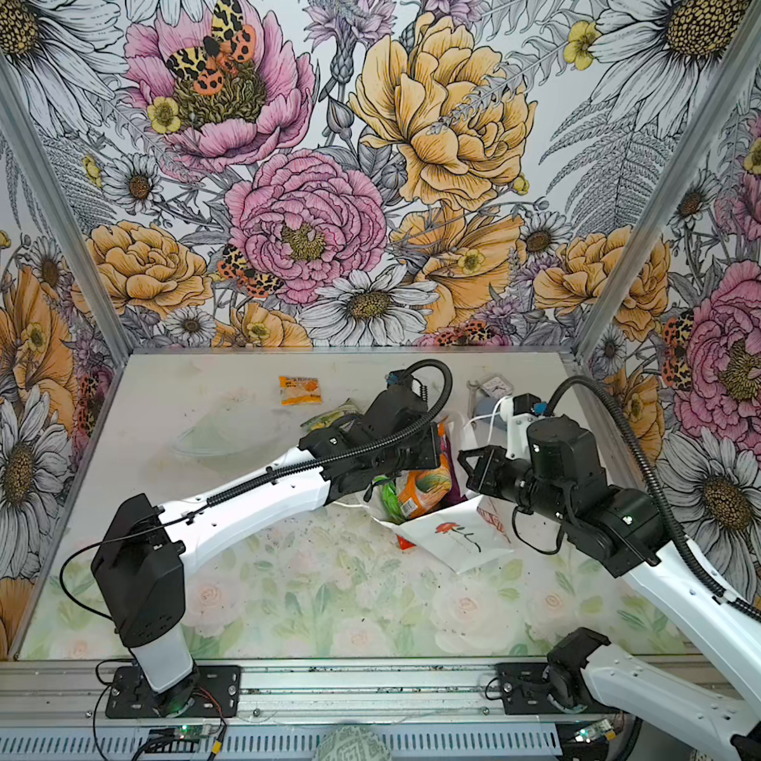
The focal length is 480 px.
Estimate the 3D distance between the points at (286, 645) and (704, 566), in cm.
60.7
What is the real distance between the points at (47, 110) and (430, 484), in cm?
89.7
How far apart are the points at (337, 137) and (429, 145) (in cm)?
17.0
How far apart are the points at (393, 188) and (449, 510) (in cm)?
63.3
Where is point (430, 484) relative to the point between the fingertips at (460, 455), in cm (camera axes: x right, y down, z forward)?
-4.9, 4.1, -1.8
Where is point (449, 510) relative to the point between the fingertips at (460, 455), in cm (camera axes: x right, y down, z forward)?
-3.1, 6.8, -6.6
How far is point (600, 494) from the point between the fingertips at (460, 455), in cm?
22.5
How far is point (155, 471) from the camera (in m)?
1.008
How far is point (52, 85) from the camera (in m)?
0.801
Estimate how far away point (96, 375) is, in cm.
113.4
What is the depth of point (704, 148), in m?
0.864
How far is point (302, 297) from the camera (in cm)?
114.5
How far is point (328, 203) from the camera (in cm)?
97.1
